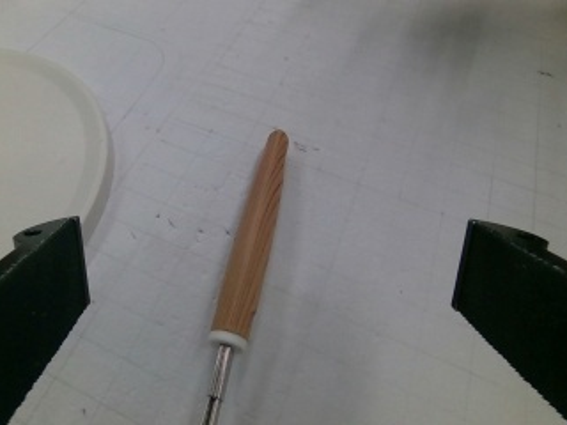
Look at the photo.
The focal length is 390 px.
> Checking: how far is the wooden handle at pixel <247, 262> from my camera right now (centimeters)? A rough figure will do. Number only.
17
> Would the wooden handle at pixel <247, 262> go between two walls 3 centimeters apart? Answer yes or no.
Yes
